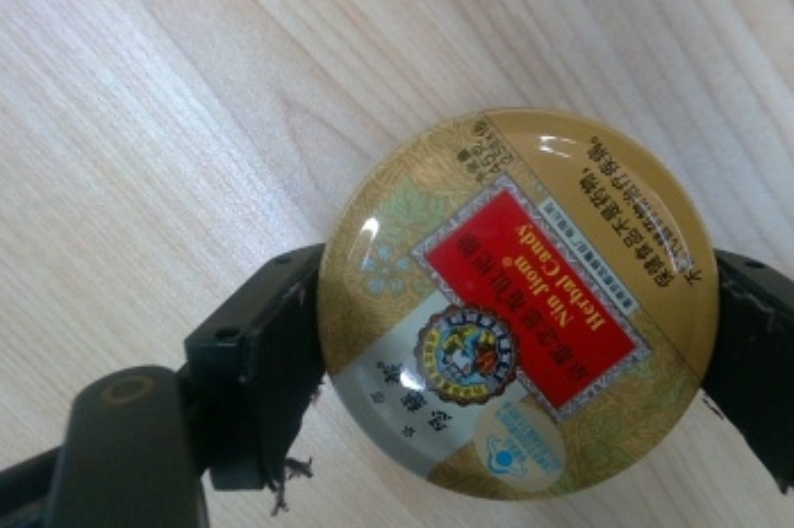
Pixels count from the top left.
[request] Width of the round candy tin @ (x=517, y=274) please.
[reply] 2.6 in.
